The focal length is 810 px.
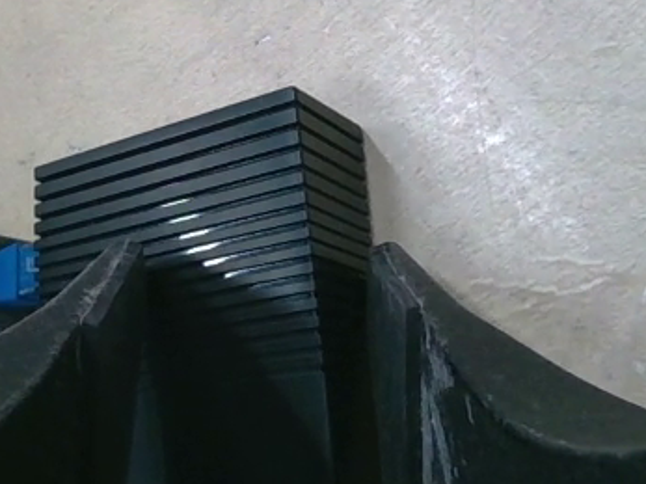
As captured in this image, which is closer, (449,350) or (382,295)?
(449,350)

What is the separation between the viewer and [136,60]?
201 millimetres

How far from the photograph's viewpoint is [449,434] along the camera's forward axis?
0.276 ft

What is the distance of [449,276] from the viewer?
15.3 centimetres

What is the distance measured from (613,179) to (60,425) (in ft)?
0.33

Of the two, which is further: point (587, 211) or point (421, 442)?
point (587, 211)

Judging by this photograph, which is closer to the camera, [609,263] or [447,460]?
[447,460]

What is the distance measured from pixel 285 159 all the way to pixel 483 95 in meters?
0.04

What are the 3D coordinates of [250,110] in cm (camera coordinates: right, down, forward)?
(-1.3, -2.4, 14.4)

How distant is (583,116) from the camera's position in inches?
5.78

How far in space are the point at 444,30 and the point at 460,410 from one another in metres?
0.10

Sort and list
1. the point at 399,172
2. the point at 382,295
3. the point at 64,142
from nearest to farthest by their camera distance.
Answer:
the point at 382,295 → the point at 399,172 → the point at 64,142

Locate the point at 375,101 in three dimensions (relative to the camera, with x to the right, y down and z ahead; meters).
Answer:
(0.011, -0.029, 0.167)

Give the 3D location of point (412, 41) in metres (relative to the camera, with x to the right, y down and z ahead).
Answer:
(0.018, -0.041, 0.165)

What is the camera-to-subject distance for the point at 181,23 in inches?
7.70

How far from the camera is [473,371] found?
0.09 meters

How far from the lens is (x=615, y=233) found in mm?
141

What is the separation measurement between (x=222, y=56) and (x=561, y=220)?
0.287ft

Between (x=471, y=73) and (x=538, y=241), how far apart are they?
36 mm

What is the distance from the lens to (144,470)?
0.15 meters

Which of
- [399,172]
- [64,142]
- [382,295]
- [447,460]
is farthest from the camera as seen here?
[64,142]

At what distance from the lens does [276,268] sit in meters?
0.14

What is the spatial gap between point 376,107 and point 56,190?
0.224 ft
